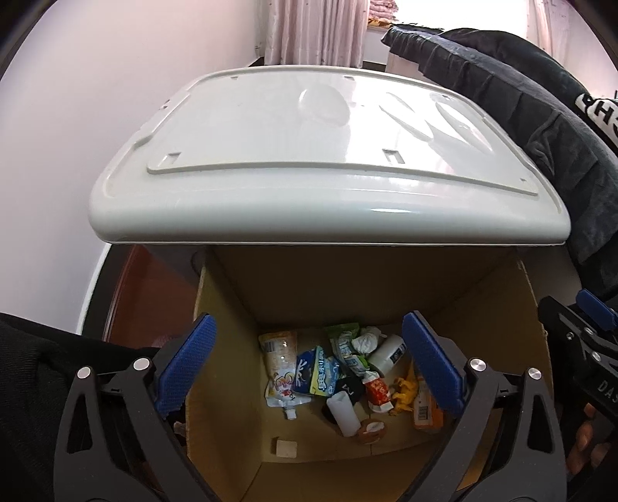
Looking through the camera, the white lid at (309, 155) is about 21 cm away.
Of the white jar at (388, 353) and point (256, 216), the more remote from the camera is the white jar at (388, 353).
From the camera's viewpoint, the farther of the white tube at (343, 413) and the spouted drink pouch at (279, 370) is the spouted drink pouch.
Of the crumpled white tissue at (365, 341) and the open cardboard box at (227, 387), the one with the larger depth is the crumpled white tissue.
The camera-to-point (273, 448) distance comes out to 32 cm.
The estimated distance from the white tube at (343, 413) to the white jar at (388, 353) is 14 cm.
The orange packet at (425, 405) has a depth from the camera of 33 cm.
